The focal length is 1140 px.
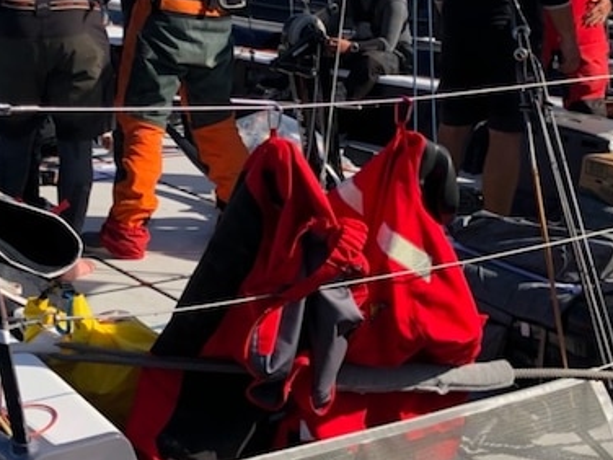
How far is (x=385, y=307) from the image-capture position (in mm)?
2424

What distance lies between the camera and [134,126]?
397cm

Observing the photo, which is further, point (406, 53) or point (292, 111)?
point (406, 53)

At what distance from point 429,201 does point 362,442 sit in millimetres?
634

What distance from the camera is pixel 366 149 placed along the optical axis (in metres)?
5.61

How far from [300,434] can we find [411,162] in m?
0.62

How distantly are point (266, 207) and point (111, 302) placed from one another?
1181 millimetres

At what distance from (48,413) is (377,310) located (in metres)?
0.74

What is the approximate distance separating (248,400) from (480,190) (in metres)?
2.18

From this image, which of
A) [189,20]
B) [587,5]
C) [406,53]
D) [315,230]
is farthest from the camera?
[406,53]

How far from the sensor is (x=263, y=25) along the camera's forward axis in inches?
347

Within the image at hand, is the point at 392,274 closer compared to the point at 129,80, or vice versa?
the point at 392,274

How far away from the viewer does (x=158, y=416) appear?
2381 millimetres

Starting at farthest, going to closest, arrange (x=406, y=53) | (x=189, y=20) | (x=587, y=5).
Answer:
1. (x=406, y=53)
2. (x=587, y=5)
3. (x=189, y=20)

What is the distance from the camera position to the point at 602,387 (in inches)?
101

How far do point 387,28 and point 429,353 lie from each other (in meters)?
3.94

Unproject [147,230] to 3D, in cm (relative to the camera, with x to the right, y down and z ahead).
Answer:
(-58, 0, 417)

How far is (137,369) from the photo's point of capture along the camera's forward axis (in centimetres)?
248

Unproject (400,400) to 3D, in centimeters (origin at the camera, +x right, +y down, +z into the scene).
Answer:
(20, 37, 248)

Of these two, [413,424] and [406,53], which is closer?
[413,424]

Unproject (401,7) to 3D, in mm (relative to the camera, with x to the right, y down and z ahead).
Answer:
(514, -1200, 6124)

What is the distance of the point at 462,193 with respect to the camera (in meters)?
4.45

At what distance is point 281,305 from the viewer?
88.7 inches
